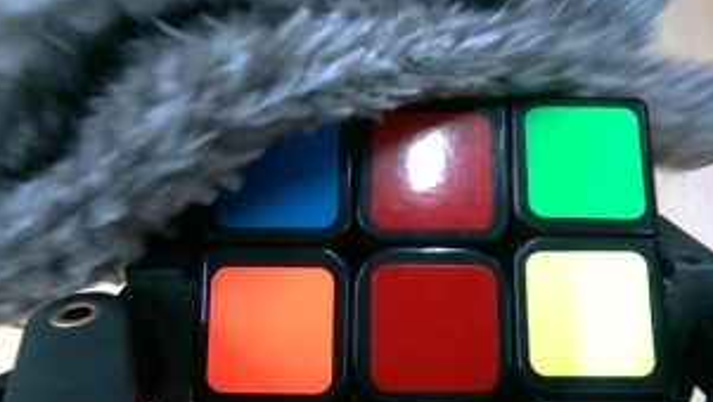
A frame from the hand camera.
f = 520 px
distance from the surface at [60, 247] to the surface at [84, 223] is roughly 0.5 centimeters
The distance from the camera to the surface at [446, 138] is 7.1 centimeters.
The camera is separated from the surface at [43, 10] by 6.8 centimeters.
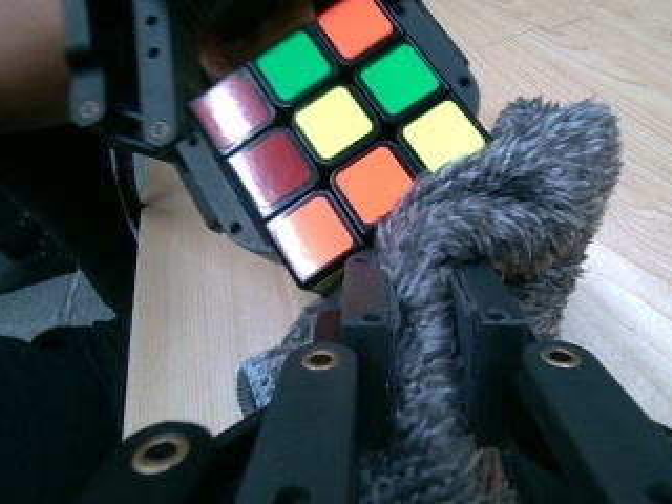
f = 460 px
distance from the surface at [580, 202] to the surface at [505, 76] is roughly 28.8 centimeters
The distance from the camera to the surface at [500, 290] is 7.9 centimeters.
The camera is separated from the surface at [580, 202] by 9.1 centimeters.
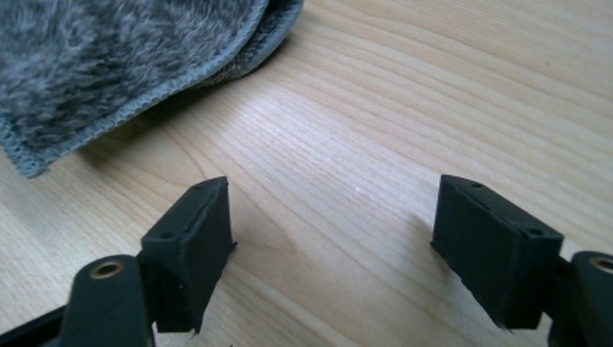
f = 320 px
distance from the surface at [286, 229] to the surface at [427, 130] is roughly 7.2 centimeters
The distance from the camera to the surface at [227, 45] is 13.1 centimeters.
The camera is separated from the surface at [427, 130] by 13.3 centimeters.
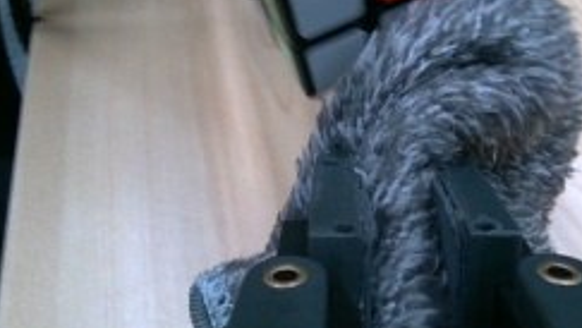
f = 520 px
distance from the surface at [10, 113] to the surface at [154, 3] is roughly 21.6 centimeters
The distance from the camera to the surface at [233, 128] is 25.1 centimeters.
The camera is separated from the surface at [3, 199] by 31.3 centimeters.
